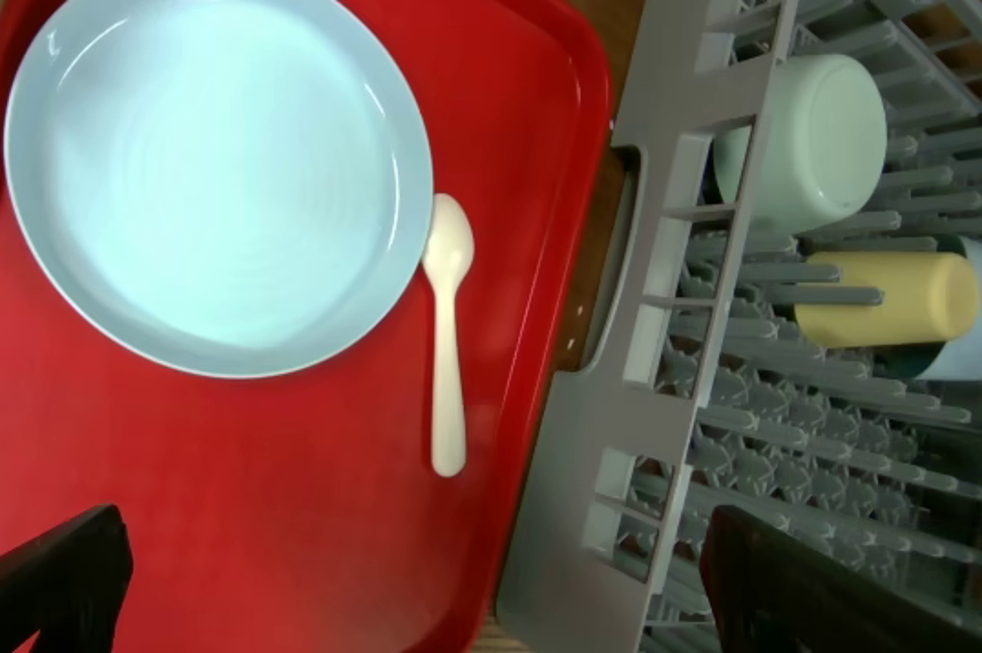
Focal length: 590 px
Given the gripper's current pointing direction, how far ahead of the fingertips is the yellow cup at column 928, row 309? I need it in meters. The gripper's remaining advance to be level with the yellow cup at column 928, row 309 is 0.268 meters.
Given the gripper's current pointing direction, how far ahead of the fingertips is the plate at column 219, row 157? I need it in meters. The gripper's remaining advance to be level with the plate at column 219, row 157 is 0.212 meters.
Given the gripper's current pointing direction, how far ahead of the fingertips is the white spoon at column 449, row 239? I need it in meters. The gripper's remaining advance to be level with the white spoon at column 449, row 239 is 0.242 meters.
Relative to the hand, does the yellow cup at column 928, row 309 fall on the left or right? From the hand's current position, the yellow cup at column 928, row 309 is to the right.
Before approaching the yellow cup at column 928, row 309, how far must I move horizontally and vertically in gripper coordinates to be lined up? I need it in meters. The in-plane displacement from the gripper axis to the yellow cup at column 928, row 309 amounts to 0.322 meters to the right and 0.081 meters down.
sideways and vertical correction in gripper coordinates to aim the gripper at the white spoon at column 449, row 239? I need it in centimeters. The alignment correction needed for the white spoon at column 449, row 239 in the gripper frame is 1.6 centimeters to the right and 2.8 centimeters down.
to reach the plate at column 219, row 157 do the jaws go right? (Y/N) N
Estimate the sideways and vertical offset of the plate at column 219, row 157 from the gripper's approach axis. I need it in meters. The sideways and vertical offset from the gripper's axis to the plate at column 219, row 157 is 0.094 meters to the left and 0.022 meters up.
